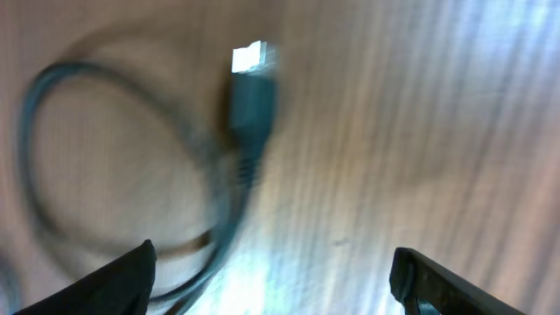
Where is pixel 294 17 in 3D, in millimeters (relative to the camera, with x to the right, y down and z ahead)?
(7, -54, 111)

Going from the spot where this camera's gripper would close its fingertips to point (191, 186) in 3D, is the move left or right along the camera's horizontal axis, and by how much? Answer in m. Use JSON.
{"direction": "left", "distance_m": 0.040}

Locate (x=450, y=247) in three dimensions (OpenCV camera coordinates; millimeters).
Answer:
(76, 40, 124)

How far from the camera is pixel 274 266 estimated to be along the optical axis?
0.135 metres

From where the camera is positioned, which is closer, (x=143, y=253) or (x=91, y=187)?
(x=143, y=253)

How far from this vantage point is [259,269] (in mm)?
137

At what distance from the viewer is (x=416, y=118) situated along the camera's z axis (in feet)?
0.374

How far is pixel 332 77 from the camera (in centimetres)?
11.4

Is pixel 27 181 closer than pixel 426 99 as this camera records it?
No

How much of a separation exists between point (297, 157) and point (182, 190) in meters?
0.056

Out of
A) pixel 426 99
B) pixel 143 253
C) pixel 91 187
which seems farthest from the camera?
pixel 91 187

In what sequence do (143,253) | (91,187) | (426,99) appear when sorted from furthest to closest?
1. (91,187)
2. (426,99)
3. (143,253)

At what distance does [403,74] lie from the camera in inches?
4.37

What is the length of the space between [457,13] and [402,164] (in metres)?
0.060

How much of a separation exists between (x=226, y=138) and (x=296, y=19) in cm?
5.6

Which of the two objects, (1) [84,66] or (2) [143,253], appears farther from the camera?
(1) [84,66]

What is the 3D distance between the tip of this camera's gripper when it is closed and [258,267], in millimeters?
46

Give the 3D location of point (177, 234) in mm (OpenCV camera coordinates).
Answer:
(-49, 38, 138)

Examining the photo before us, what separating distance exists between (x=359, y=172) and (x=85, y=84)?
0.418ft

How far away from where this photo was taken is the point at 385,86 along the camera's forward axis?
113 mm

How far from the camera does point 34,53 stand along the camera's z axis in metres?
0.126

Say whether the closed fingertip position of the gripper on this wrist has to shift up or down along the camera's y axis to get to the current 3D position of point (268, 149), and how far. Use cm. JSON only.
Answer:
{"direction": "up", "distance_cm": 3.8}

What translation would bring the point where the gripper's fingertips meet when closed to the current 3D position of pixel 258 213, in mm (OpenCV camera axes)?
(-8, -9, 36)

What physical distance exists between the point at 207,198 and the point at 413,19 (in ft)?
0.370

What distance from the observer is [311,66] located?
0.375 feet

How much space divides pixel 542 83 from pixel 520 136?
0.021 m

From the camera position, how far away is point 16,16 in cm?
12.3
